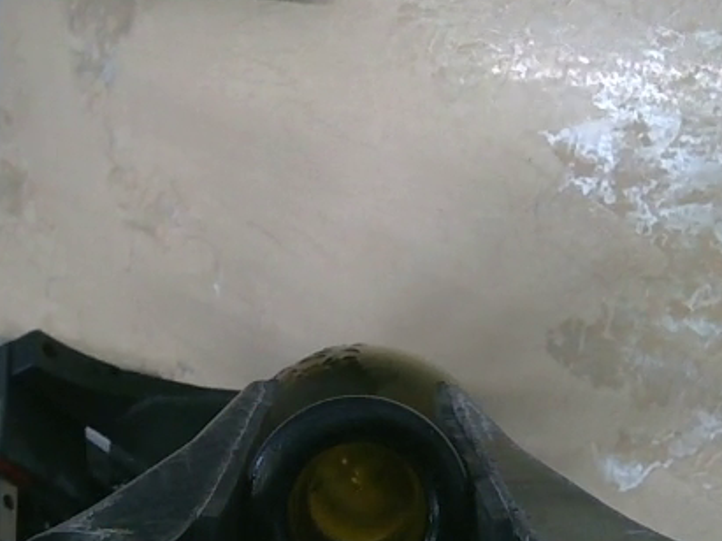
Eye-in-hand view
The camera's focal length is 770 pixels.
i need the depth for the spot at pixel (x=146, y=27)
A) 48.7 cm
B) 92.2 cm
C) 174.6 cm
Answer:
A
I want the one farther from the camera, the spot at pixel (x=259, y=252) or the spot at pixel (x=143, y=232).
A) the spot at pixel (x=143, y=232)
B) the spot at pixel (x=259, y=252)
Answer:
A
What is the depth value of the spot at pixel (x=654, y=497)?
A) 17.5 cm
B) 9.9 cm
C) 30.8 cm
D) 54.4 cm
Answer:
C
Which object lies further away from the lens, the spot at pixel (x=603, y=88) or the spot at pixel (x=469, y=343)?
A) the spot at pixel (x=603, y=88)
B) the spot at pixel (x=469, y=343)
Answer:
B
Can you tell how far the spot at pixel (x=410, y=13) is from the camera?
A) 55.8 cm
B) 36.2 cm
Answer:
B
